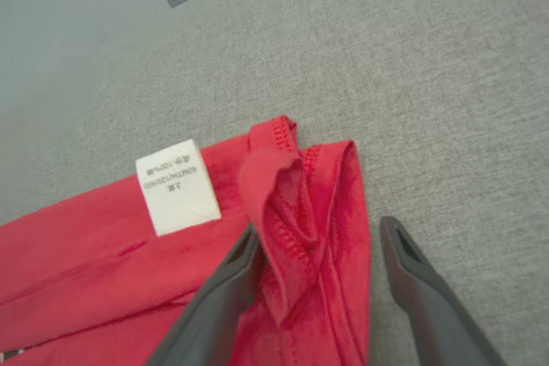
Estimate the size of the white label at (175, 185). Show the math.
Physical size ~ 3.4 cm
Edge pixels: (164, 148), (189, 226)
Apparent size = sqrt((189 - 164)**2 + (226 - 148)**2) = 82 px
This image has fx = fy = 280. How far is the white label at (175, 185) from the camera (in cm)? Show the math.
Depth = focal length * physical size / apparent size = 280 * 3.4 / 82 = 11.6 cm
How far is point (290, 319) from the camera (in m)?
0.09
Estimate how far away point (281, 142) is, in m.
0.12
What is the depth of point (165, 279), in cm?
11.0
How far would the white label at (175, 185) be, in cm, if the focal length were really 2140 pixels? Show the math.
Depth = focal length * physical size / apparent size = 2140 * 3.4 / 82 = 88.7 cm
